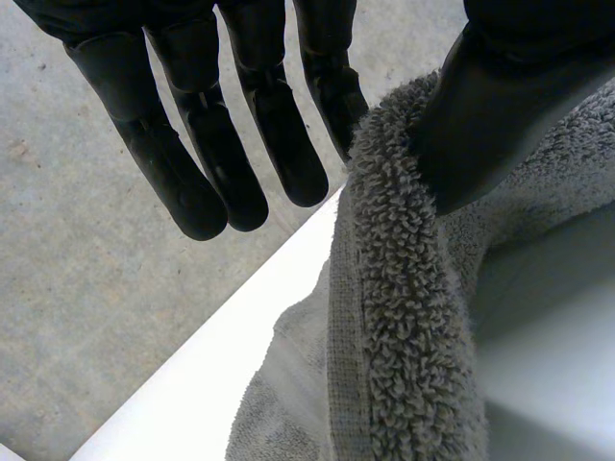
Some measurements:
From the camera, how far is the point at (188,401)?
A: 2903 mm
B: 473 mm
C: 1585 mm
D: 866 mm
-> B
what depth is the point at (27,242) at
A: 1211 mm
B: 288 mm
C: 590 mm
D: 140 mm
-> C
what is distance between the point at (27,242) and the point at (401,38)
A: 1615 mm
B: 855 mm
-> B
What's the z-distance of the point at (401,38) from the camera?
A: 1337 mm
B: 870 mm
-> B
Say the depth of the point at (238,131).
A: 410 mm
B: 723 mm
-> B
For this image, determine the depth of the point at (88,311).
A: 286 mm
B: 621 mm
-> B
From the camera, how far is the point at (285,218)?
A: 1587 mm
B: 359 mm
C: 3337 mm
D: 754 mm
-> D
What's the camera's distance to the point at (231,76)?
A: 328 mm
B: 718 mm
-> B
